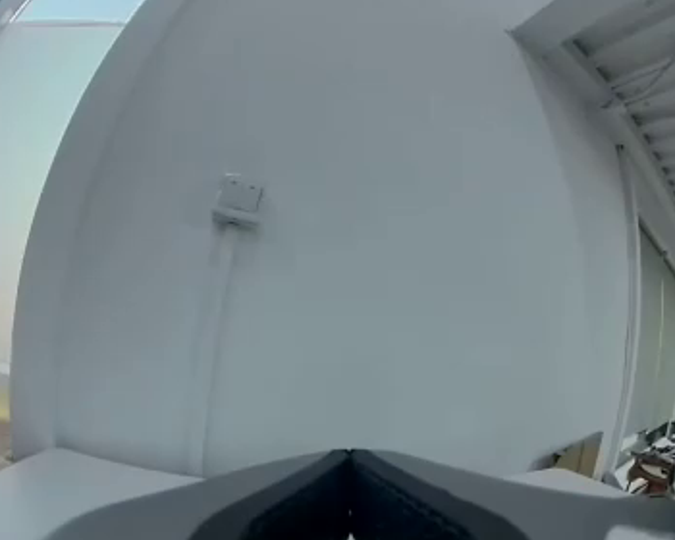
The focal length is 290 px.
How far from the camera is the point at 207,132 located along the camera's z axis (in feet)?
1.737

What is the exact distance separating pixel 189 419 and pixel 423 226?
2.073ft

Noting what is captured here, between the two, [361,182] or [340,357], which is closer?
[340,357]

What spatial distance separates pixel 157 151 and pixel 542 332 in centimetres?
112.2

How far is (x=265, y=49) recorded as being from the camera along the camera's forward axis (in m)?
0.592

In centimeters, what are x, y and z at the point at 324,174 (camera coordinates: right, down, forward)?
(-2.7, -20.0, 60.2)

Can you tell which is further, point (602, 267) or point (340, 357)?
point (602, 267)

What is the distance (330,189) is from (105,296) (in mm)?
467

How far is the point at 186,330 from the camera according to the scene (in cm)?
47.1

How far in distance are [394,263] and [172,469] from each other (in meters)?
0.605

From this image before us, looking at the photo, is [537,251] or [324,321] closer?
[324,321]

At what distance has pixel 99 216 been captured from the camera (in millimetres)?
441

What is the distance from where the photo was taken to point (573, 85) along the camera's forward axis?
1192 mm

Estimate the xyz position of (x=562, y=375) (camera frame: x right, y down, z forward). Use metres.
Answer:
(0.799, 0.355, 0.823)

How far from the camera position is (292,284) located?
549 millimetres

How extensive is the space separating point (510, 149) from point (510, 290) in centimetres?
47.2

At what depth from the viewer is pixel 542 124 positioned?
0.972 m

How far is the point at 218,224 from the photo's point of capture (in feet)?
1.700

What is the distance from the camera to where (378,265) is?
0.615m

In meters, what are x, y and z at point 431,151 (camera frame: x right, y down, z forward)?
(0.236, -0.310, 0.713)

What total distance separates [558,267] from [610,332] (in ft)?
1.951

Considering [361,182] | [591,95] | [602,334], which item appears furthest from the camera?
[591,95]

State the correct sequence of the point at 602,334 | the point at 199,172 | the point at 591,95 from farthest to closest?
the point at 591,95 → the point at 602,334 → the point at 199,172
